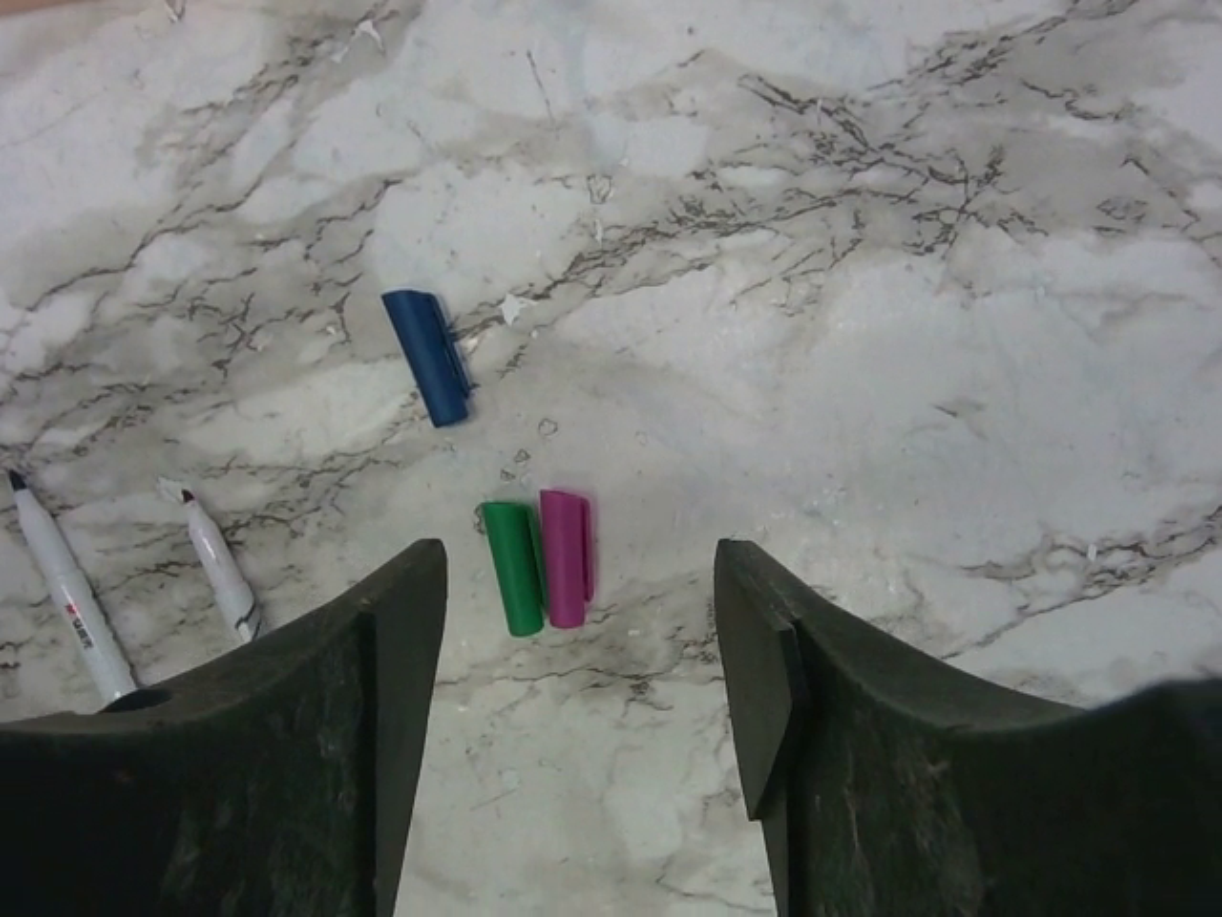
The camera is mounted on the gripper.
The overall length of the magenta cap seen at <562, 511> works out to 4 centimeters.
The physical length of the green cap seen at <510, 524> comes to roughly 4 centimeters.
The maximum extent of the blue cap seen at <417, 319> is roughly 4 centimeters.
